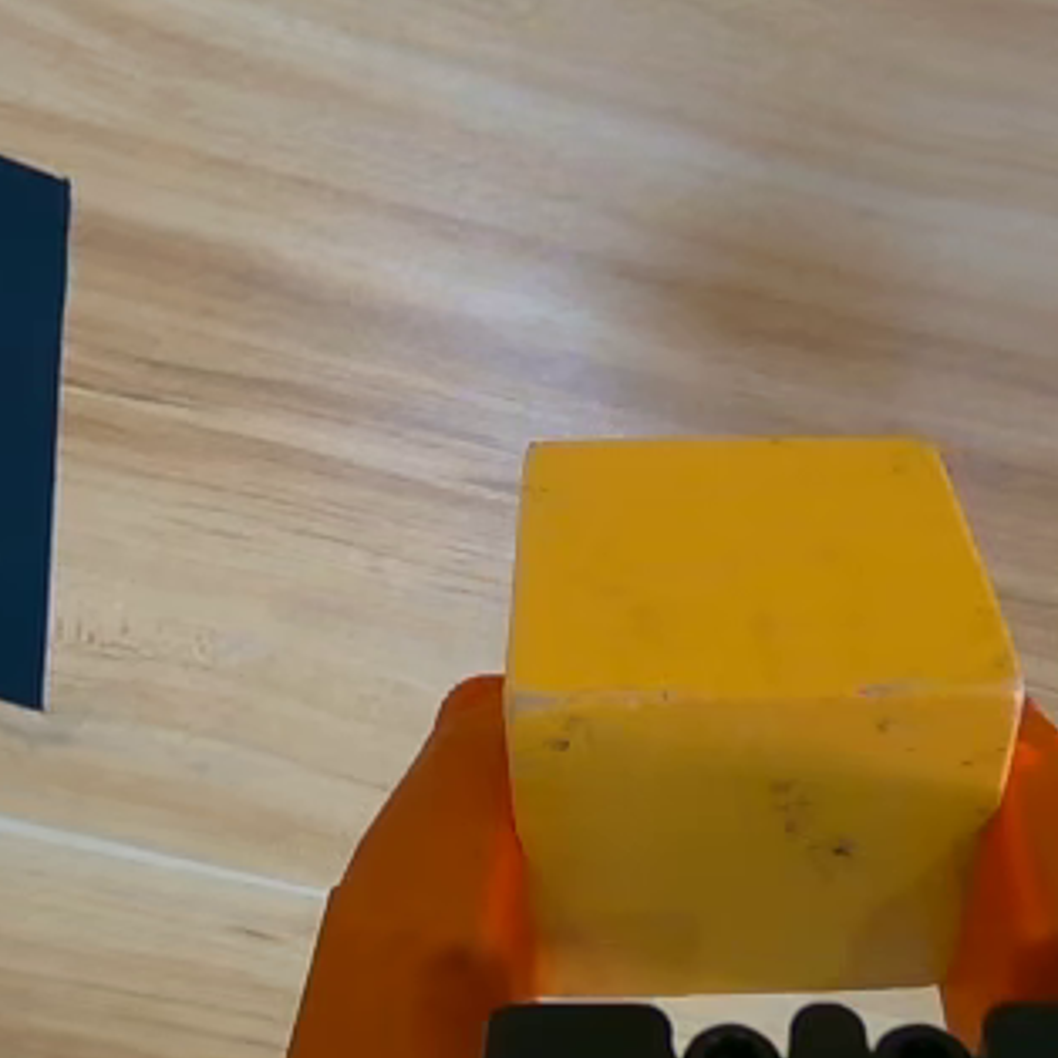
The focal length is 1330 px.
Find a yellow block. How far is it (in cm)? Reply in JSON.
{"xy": [763, 682], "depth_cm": 10.8}
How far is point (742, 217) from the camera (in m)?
0.21
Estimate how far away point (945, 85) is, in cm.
20.4
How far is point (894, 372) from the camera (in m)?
0.22
